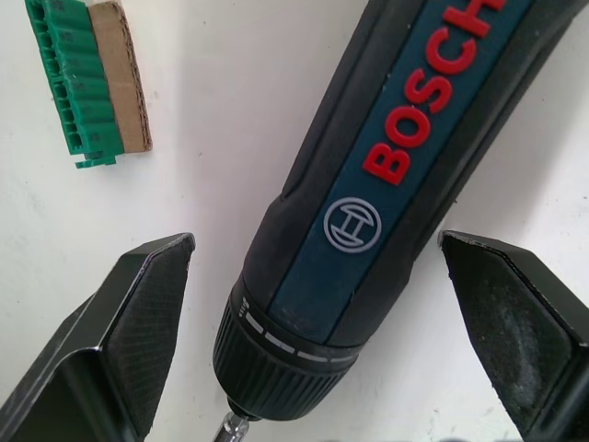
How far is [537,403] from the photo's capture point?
0.065 meters

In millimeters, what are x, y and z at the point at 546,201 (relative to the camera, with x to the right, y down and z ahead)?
(68, -5, 97)

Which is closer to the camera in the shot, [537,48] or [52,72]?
[537,48]

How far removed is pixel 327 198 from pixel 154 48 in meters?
0.083

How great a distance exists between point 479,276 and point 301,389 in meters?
0.054

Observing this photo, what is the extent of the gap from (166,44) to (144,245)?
2.62 inches

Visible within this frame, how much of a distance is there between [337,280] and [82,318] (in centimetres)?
5.1

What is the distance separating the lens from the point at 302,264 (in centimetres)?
8.5

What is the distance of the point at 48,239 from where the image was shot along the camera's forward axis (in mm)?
163

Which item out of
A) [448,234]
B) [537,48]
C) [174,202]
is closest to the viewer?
[537,48]

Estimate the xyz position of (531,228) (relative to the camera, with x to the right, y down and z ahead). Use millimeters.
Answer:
(66, 3, 100)

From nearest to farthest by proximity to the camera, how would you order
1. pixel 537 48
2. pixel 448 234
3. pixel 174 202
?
pixel 537 48
pixel 448 234
pixel 174 202

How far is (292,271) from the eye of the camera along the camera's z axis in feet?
0.282

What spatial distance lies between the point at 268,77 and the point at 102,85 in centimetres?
5.9

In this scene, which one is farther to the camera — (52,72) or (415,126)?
(52,72)

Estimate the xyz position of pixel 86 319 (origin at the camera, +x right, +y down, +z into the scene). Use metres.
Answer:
(-0.036, 0.017, 0.062)

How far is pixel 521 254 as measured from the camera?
75 millimetres

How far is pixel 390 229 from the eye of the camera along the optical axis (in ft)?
0.253

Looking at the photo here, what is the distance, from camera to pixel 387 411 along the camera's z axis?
0.127 metres

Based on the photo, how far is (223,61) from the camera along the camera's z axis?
0.112m

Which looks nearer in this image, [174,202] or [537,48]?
[537,48]

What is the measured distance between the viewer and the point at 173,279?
0.091 metres

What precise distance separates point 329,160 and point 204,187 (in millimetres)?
64
